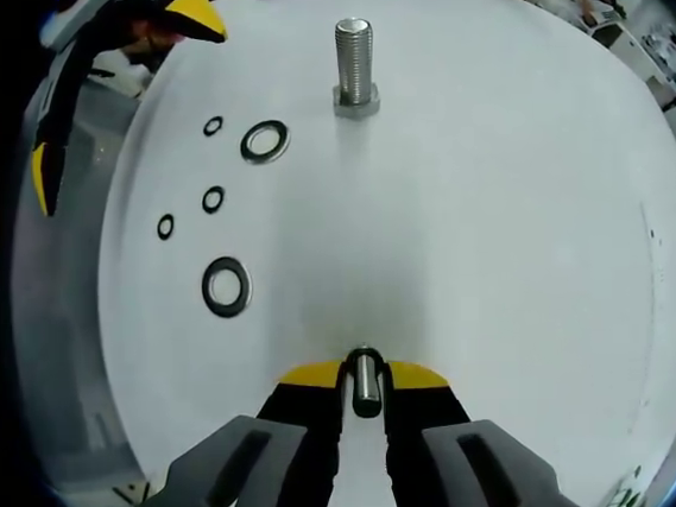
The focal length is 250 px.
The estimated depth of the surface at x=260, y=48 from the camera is 17.6 centimeters.
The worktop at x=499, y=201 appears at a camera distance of 13.3 centimeters.
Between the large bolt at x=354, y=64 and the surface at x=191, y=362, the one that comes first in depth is the large bolt at x=354, y=64.
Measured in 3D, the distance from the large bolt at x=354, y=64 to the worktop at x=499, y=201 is 11.9 centimeters.
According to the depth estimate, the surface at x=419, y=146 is 14.3 centimeters from the camera.
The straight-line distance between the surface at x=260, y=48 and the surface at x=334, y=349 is 26.6 centimeters.
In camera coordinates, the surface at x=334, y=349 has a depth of 13.0 centimeters.
